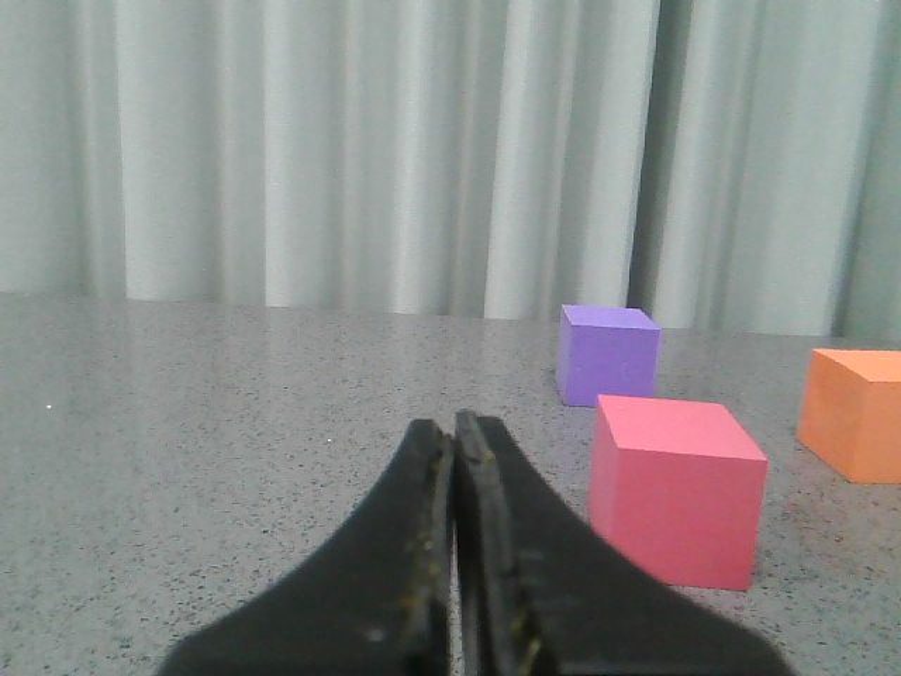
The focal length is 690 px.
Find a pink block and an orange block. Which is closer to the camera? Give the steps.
Pink block: pixel (677, 468), depth ≈ 28.4 cm
Orange block: pixel (849, 423), depth ≈ 39.9 cm
Compare the depths: 28.4 < 39.9
Answer: pink block
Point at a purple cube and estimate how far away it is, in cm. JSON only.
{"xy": [608, 345], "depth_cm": 47.8}
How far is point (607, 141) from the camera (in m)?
0.69
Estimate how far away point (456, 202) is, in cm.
72.9
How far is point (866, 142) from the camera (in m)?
0.68
